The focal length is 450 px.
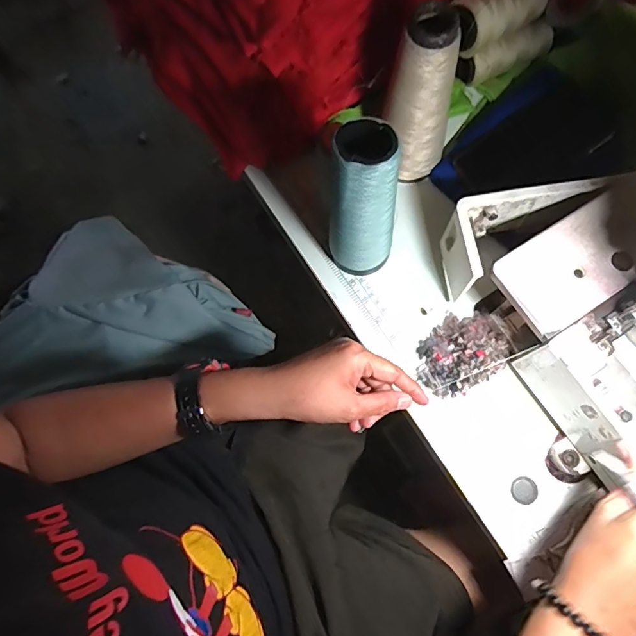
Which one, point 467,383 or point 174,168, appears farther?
point 174,168

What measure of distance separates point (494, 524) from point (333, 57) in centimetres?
46.8

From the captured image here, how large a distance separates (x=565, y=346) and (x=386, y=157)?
203mm

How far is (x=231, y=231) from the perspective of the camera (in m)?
1.253

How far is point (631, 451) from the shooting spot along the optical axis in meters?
0.314

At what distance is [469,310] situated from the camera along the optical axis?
464mm

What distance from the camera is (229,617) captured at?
342mm

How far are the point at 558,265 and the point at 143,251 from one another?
1.879 ft

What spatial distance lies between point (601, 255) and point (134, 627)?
0.427 meters

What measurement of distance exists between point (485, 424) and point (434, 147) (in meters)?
0.290

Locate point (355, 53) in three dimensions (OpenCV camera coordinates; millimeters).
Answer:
(39, -264, 450)

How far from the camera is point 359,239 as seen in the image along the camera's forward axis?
0.408 m

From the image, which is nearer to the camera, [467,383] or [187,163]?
[467,383]

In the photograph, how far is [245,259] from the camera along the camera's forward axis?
1.185 m

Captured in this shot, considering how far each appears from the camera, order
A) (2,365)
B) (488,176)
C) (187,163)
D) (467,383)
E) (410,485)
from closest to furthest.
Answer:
1. (467,383)
2. (488,176)
3. (2,365)
4. (410,485)
5. (187,163)

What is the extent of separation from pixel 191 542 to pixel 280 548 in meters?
0.118

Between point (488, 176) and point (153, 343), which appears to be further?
point (153, 343)

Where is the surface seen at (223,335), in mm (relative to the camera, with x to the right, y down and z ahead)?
(-131, 25, 637)

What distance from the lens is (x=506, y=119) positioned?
48.9cm

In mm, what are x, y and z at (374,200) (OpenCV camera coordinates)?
(46, -93, 353)

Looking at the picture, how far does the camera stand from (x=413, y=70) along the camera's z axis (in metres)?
0.382

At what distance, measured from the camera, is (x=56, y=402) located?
14.32 inches

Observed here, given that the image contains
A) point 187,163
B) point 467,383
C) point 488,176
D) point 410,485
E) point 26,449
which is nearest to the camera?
point 26,449
